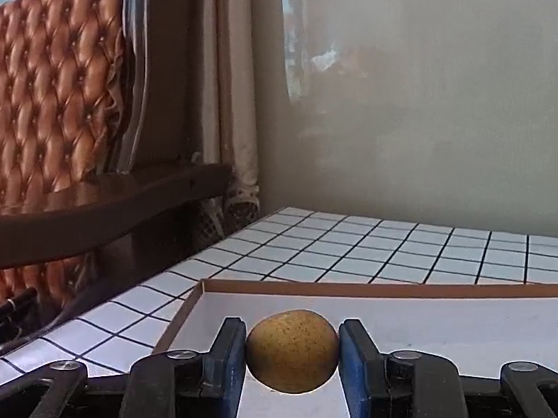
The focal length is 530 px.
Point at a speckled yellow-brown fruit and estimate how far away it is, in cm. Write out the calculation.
Location: (295, 346)
Opposite edges: (292, 310), (292, 393)
Size in the image = 393 - 310 = 83 px
True size ~ 2.3 cm
Depth = focal length * true size / size in the image = 530 * 2.3 / 83 = 14.7 cm
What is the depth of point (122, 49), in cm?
63.0
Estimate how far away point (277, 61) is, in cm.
74.3
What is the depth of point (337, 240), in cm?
60.7
